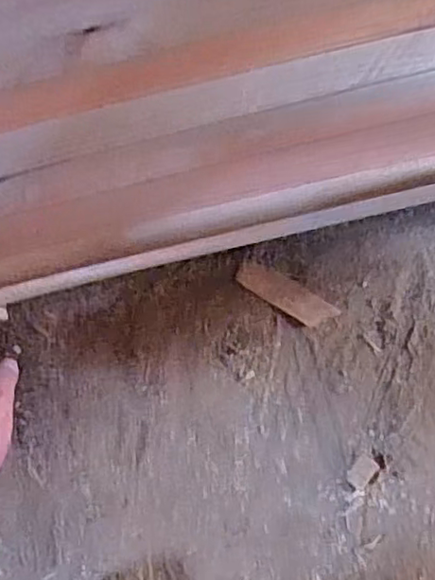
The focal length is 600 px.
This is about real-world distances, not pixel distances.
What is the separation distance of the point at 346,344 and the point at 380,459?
0.108 m

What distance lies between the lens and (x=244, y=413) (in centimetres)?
55.3

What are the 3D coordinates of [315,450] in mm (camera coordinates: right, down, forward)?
(89, 147, 540)

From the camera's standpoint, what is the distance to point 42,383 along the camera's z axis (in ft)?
1.856

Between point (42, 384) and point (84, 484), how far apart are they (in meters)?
0.101

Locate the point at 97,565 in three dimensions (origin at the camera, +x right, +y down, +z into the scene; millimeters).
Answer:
(-110, 252, 543)

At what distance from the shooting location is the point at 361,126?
541 millimetres

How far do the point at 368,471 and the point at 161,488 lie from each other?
0.190 metres

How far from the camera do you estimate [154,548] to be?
0.541m

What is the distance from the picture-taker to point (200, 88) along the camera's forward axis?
55.0cm

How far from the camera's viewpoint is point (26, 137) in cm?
55.5

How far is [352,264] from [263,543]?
0.877ft

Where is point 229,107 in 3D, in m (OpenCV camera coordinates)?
(0.011, -0.160, 0.547)

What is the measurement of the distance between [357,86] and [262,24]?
10.2cm

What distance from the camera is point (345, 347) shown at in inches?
21.57

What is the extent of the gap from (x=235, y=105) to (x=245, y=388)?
25.4 cm

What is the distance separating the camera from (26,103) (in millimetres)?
557

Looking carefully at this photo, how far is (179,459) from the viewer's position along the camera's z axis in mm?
550
